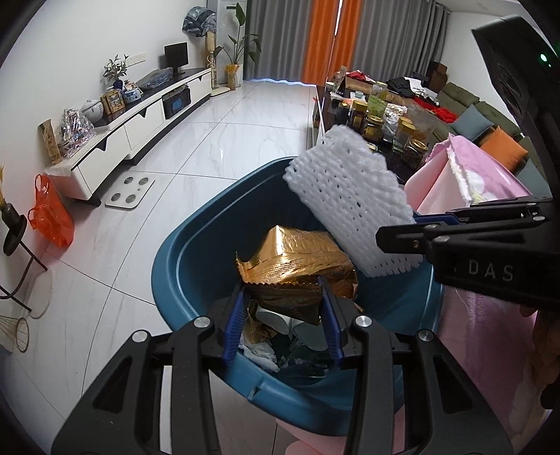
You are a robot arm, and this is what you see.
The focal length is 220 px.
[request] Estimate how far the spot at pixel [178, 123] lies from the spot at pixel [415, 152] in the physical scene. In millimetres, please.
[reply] I get 1939 millimetres.
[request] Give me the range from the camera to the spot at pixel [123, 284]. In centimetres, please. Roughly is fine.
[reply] Somewhere near 72 centimetres.
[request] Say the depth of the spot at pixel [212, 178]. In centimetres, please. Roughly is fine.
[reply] It's 120 centimetres away.
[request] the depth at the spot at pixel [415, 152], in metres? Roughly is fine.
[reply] Estimated at 0.70 metres.
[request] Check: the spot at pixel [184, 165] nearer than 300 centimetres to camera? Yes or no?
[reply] yes
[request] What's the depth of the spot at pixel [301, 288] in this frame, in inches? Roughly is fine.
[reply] The depth is 4 inches.
